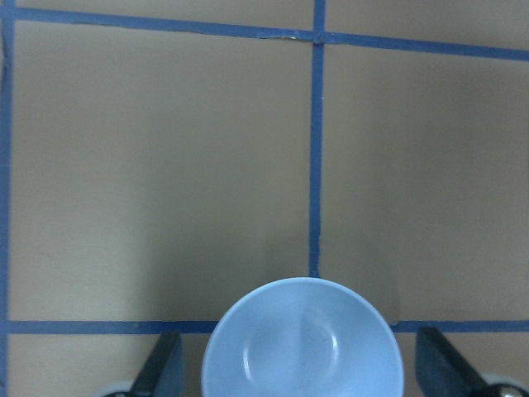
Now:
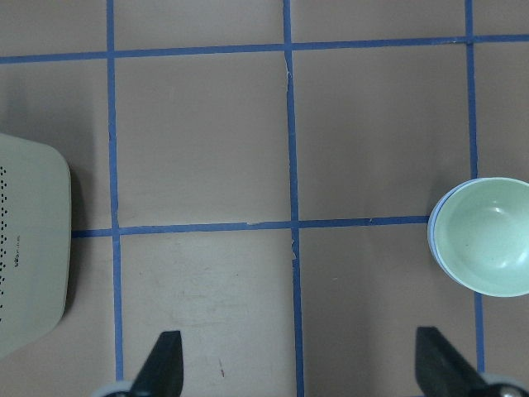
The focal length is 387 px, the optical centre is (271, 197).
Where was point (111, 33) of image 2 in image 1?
out of view
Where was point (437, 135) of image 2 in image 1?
[257, 189]
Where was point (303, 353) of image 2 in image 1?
out of view
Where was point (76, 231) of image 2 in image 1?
out of view
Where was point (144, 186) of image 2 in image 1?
out of view
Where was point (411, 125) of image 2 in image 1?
[213, 170]
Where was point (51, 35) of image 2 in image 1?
out of view
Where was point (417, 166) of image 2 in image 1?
[221, 239]
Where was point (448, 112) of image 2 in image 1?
[277, 153]
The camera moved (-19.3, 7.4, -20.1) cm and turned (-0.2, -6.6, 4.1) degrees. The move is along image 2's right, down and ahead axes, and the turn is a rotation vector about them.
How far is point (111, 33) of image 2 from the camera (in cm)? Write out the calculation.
In image 1: out of view, so can't triangulate
Depth by eye ≈ 49.6 cm
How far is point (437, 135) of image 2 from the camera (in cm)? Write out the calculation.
In image 1: (257, 189)
Lens distortion: small
With the camera's turn undone = (257, 189) rotated by (0.2, 6.6, -4.1) degrees = (301, 187)
Disparity in x = 301 - 437 = -136 px
Pixels from centre = 301 - 271 = 30 px
Depth = (focal length · move right - pixels from centre · move ahead) / disparity = (387 · (-19.3) - 30 · (-20.1)) / (-136) = (-7469.1 - (-603)) / (-136) = -6866.1 / (-136) = 50.5 cm
